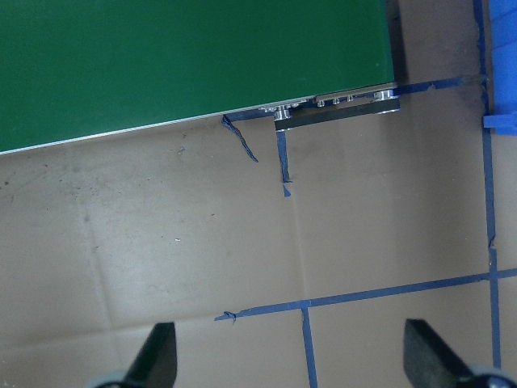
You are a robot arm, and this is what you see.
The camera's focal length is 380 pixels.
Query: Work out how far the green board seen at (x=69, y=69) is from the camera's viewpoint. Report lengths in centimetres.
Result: The depth is 35.5 cm.
